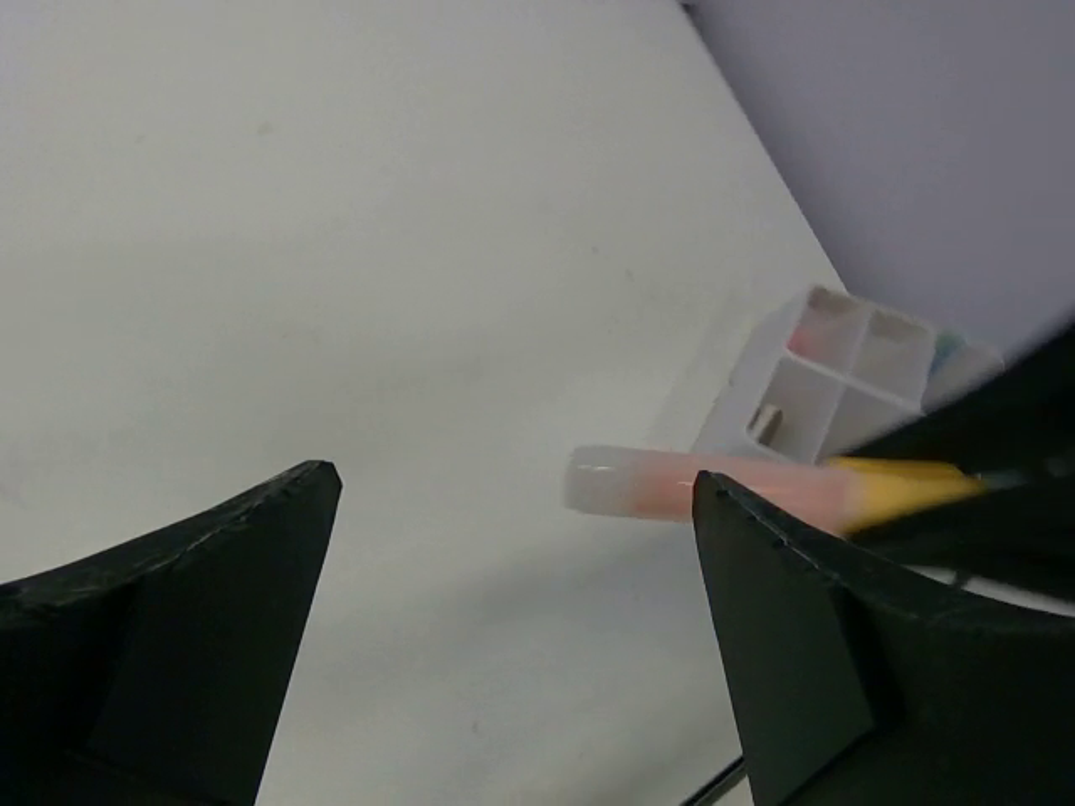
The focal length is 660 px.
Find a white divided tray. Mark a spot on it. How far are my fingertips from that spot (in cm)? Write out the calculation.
Where the fingertips would meet: pixel (510, 482), depth ≈ 14.9 cm
White divided tray: pixel (833, 368), depth ≈ 52.8 cm
Forward = object depth − fingertip depth = 52.8 − 14.9 = 37.9 cm
Right of the fingertips ≈ 24.4 cm
Down from the fingertips ≈ -4.9 cm
Total distance = √(forward² + right² + down²) = √(37.9² + 24.4² + (-4.9)²) = 45.3 cm
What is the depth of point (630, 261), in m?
0.59
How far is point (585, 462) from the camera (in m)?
0.17
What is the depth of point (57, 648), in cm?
6.5
